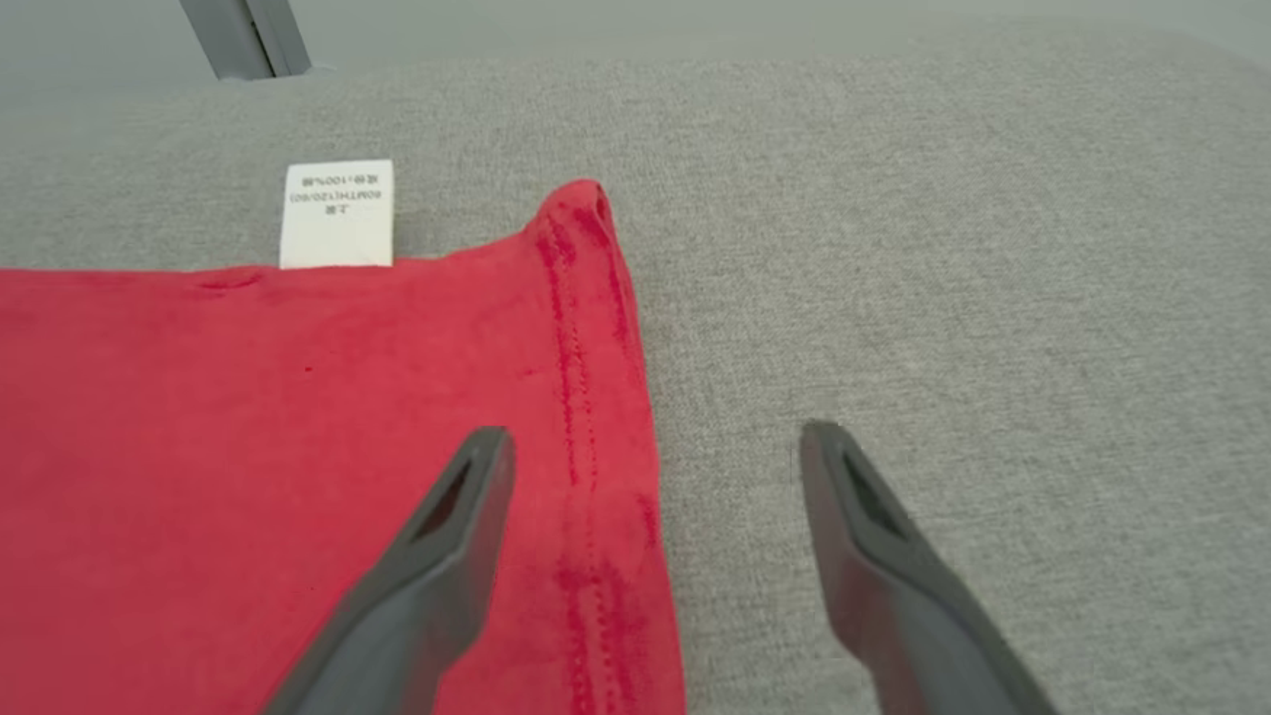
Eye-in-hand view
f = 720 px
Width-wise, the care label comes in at 0.027 m.
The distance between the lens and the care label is 0.177 m.
